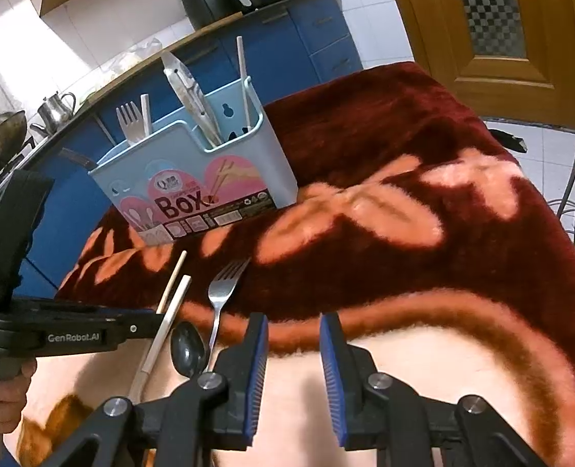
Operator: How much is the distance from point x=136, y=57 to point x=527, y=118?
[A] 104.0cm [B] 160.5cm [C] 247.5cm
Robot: B
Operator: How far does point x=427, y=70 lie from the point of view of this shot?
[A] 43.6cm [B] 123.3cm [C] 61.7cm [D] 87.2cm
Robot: B
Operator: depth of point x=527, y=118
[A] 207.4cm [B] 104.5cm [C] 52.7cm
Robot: B
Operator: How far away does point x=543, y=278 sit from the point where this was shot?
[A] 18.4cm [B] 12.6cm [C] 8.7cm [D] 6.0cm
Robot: B
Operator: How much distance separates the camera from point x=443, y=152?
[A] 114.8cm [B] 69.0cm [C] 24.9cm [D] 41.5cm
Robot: C
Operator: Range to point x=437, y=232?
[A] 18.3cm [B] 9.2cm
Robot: A
